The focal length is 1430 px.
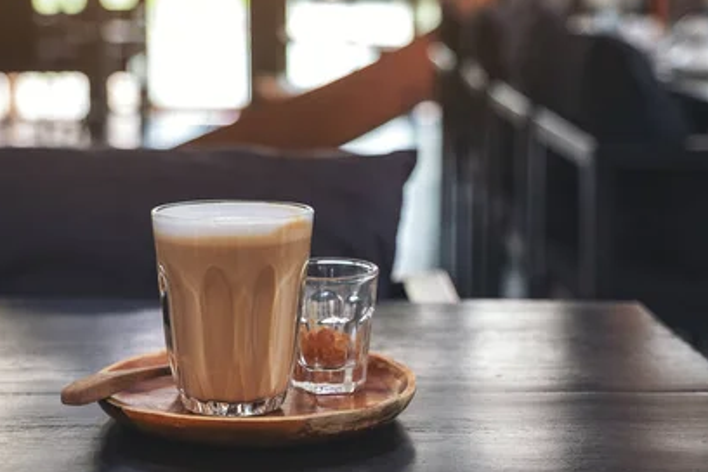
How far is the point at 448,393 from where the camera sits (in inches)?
41.3

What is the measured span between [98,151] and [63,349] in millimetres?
561

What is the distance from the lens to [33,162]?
168 centimetres

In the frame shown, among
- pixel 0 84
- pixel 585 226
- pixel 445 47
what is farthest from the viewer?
pixel 0 84

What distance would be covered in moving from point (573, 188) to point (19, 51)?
5064 mm

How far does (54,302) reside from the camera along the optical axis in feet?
4.55

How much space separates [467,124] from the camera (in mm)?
5000

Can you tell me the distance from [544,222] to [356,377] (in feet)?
8.22

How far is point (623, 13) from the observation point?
25.3ft

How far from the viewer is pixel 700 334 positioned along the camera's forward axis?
298 centimetres

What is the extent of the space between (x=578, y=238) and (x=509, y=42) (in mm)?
951

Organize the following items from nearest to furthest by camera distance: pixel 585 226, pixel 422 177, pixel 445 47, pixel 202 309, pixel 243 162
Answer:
pixel 202 309, pixel 243 162, pixel 585 226, pixel 445 47, pixel 422 177

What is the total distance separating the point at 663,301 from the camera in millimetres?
2861

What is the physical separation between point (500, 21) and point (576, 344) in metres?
3.42

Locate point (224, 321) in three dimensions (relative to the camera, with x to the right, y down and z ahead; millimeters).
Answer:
(-84, 56, 934)

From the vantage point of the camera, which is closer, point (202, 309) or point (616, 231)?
point (202, 309)

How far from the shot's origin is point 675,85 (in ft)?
12.1

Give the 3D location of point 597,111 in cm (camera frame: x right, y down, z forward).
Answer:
(50, -26, 293)

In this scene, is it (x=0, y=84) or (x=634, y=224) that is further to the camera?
(x=0, y=84)

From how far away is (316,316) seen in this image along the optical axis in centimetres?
105

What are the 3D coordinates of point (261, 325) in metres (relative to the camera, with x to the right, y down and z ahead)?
(-0.06, 0.06, 0.94)

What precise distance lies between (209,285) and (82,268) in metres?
0.74

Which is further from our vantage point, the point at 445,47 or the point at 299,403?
the point at 445,47
